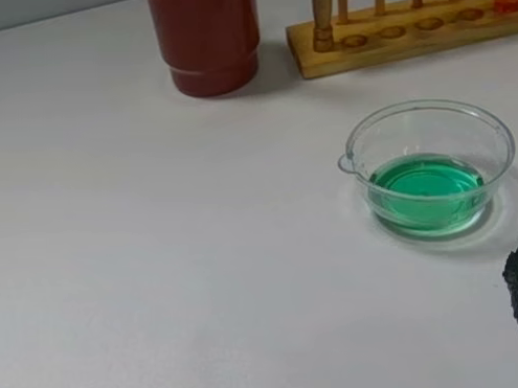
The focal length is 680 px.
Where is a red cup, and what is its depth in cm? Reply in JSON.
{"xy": [203, 14], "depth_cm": 46.8}
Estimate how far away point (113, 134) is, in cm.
50.2
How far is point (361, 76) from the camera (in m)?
0.487
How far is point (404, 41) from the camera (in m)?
0.490
